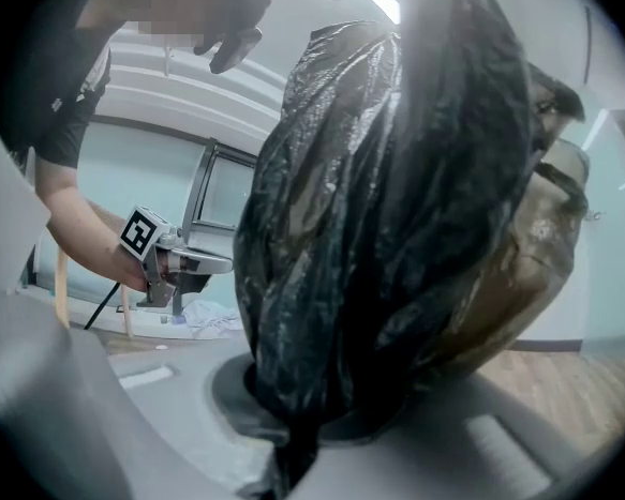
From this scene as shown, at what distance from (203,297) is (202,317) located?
29.9cm

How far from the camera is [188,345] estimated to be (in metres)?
0.833

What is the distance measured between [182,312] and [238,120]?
1.798 metres

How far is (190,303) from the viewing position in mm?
1222

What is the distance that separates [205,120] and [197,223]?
3.130 feet

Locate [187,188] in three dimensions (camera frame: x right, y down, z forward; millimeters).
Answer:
(-1201, -571, 1264)

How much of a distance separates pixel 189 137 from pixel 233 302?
1.754 m

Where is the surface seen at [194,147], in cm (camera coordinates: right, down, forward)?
(-120.8, -103.1, 125.7)

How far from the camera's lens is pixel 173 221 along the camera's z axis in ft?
3.955

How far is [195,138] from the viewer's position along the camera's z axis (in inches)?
48.41

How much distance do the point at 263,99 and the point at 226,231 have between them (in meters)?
1.286

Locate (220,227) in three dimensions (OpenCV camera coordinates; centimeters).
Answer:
(-89.6, -21.3, 144.5)

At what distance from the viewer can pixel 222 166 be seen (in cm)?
152.2

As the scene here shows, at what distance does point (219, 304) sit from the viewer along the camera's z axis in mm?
1366

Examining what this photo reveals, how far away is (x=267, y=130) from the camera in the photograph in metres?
1.422

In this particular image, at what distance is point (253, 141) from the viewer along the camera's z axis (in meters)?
1.398

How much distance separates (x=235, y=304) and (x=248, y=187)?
1301 mm

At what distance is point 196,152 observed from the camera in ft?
4.199
